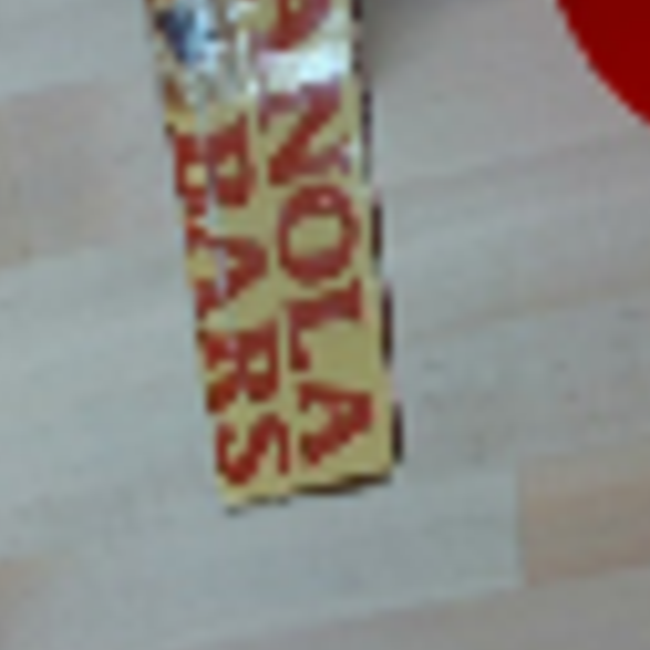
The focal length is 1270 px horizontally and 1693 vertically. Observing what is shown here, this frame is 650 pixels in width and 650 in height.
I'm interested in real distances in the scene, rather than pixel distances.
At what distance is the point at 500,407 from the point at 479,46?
8.2 centimetres

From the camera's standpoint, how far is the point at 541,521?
1.279ft

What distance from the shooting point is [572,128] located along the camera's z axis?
1.143 ft

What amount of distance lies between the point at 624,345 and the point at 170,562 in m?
0.143

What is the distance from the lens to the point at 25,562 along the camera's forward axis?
38.6 cm

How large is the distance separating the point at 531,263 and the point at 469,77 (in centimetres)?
4.5

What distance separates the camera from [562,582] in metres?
0.398

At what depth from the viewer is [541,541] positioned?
39.2 centimetres

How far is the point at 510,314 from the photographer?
36.6 cm

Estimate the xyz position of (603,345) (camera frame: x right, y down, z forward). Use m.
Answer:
(0.080, 0.004, 0.371)

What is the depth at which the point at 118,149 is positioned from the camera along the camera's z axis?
0.343 meters

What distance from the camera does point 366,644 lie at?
15.88 inches

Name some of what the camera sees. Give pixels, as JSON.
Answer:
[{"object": "yellow box", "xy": [263, 67]}]

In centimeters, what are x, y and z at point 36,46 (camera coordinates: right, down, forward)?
(-7.6, -5.5, 33.3)

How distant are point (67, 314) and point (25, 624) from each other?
0.271ft
